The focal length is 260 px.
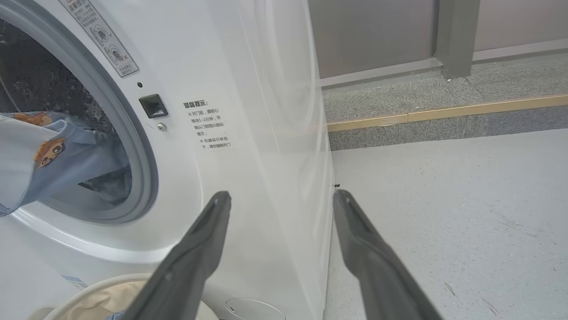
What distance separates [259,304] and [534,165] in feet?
2.681

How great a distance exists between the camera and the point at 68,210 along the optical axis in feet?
1.382

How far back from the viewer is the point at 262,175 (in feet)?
0.851

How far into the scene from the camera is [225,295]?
0.428 m

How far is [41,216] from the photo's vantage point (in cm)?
44.9

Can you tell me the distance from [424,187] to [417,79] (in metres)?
0.515

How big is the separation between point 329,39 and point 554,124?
0.815m

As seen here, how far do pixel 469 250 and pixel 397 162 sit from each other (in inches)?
13.73

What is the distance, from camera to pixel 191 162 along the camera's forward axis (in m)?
0.289

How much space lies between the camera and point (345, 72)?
112.6 cm

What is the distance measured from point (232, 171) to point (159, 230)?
0.216m

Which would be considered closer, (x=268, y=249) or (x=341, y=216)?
(x=341, y=216)

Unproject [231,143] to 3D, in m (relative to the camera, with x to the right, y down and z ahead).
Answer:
(-0.050, -0.016, 0.240)

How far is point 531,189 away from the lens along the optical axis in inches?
25.01

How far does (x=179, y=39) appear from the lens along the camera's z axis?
194 mm

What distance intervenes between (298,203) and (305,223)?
5.4cm

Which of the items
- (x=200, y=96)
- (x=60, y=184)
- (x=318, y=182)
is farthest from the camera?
(x=318, y=182)

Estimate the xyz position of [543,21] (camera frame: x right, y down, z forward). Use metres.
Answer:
(0.936, -0.500, 0.873)

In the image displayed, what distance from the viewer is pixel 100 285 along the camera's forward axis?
0.443 metres

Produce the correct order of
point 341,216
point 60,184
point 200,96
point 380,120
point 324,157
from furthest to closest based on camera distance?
point 380,120 → point 324,157 → point 60,184 → point 200,96 → point 341,216

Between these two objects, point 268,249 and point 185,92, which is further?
point 268,249

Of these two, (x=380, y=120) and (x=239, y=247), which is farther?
(x=380, y=120)

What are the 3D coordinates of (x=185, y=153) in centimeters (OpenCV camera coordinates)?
(-11.0, -0.7, 28.5)
